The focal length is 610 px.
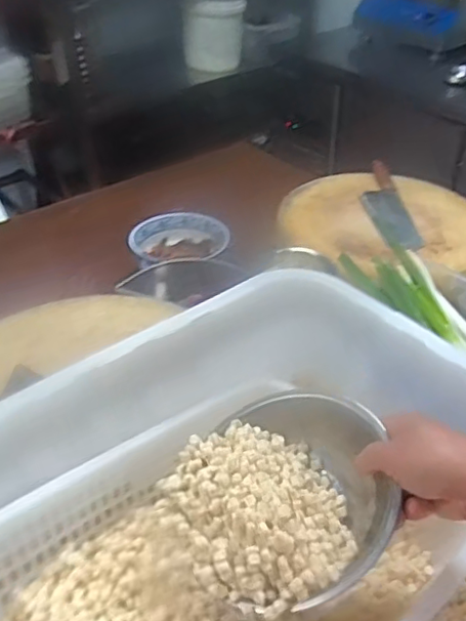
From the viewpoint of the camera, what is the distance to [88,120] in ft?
8.051

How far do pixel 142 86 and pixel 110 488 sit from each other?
2.456 meters

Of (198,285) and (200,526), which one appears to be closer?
(200,526)

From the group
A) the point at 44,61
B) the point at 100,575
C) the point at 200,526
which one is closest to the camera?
the point at 200,526

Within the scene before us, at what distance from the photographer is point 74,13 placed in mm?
2405

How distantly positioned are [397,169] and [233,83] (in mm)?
833

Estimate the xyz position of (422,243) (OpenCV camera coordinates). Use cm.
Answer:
(36.0, -12.6, 113.6)

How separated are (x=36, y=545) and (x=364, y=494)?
25.5 cm

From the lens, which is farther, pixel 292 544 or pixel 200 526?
pixel 200 526

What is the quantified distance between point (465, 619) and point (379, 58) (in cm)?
259.3

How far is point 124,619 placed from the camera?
0.455 meters

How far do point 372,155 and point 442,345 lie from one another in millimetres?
1912

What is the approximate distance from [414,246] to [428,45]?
159.5cm

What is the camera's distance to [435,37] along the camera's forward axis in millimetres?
2301

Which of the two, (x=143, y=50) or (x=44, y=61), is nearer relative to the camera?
(x=44, y=61)

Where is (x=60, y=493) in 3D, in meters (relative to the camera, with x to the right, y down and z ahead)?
(-0.134, 0.145, 0.490)

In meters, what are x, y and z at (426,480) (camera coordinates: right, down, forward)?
(0.124, 0.109, 0.376)

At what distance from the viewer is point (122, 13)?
261.5 centimetres

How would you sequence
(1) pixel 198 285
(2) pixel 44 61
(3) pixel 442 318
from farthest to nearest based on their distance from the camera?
(2) pixel 44 61 → (1) pixel 198 285 → (3) pixel 442 318

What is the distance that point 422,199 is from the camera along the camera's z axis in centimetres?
125.8

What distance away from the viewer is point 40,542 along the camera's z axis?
1.576ft

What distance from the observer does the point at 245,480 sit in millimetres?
429

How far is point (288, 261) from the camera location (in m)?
1.030
